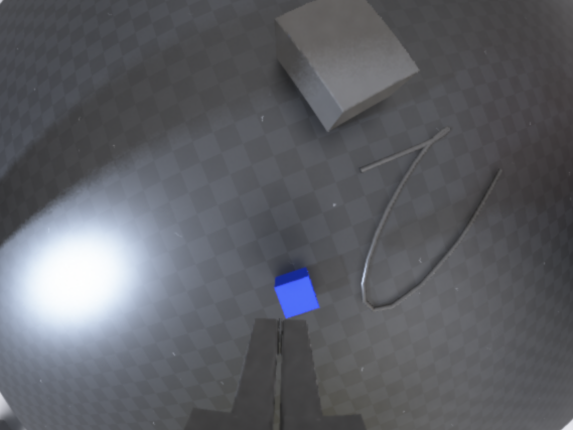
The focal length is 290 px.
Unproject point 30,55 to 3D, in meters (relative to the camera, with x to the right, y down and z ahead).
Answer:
(-0.301, -0.189, 0.210)

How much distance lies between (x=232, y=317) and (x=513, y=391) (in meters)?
0.384

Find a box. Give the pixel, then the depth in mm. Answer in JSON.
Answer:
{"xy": [340, 55], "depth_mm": 159}

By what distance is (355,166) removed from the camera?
0.228 metres

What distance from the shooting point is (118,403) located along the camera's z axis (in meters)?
0.247

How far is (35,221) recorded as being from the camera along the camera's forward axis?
0.228m

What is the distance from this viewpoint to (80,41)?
0.212 metres

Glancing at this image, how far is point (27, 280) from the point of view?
0.233m

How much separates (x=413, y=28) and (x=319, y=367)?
33.1 centimetres

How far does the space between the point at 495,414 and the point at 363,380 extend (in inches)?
9.56

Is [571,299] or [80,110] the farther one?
[571,299]

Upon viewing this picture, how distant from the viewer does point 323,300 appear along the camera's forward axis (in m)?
0.237

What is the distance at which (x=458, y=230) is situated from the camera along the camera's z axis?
0.768 ft

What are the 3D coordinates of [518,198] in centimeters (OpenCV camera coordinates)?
(23.8, -1.7, 23.2)

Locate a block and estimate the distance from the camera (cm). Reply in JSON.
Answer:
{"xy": [296, 292], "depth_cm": 20.9}

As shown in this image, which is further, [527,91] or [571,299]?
[571,299]

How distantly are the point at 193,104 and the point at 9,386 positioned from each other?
51.2 centimetres

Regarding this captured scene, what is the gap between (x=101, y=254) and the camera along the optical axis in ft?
0.760
